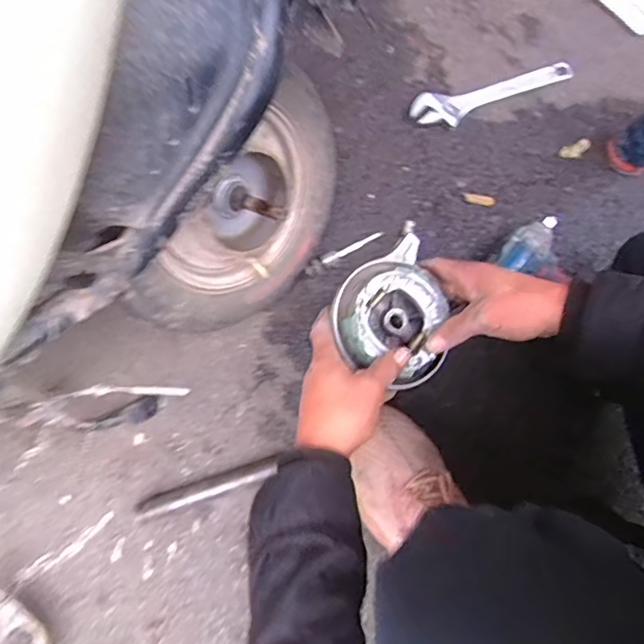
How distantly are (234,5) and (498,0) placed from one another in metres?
0.663

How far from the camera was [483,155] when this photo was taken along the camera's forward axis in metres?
0.791

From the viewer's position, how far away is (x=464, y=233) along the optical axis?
76.6 centimetres

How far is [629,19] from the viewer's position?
0.826 m

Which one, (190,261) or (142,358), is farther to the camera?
(142,358)

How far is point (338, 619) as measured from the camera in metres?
0.358

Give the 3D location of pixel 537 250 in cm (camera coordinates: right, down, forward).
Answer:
(27.6, -9.4, 70.7)

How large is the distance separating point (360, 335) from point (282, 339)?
23.4cm

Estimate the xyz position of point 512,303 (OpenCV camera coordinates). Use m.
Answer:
(0.170, -0.018, 0.494)

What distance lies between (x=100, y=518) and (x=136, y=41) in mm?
599

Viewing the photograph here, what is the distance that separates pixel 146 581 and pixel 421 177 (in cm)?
65.7

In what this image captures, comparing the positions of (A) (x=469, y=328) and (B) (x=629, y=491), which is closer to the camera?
(A) (x=469, y=328)

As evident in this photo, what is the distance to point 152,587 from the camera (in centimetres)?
68.7

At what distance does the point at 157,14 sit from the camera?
322 millimetres

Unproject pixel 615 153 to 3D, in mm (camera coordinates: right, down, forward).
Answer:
(414, -240, 772)

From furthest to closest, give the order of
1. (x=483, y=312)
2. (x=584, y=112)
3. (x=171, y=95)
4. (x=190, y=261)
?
(x=584, y=112)
(x=190, y=261)
(x=483, y=312)
(x=171, y=95)

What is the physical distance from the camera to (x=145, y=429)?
2.344 feet

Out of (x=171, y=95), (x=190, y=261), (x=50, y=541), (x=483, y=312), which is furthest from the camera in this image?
(x=50, y=541)

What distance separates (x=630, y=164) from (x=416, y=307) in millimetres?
443

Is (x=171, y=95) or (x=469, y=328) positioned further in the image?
(x=469, y=328)

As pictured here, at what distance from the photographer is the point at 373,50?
0.802 m

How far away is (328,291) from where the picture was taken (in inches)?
29.47

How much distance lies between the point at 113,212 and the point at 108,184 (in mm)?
34
